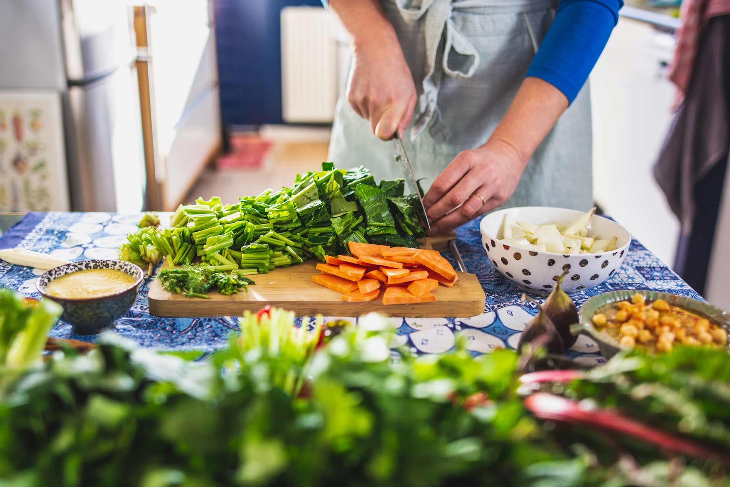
When point x=44, y=395 and the carrot stick @ x=404, y=296 are compared by camera distance, the farther is the carrot stick @ x=404, y=296.
When the fresh green herb bunch @ x=202, y=280 and the chef's knife @ x=410, y=174 are compared by camera distance, the farther is the chef's knife.
The image puts point x=5, y=3 at a depth of 54 in.
The camera sees the sliced orange carrot @ x=404, y=251 at a depth of 36 in.
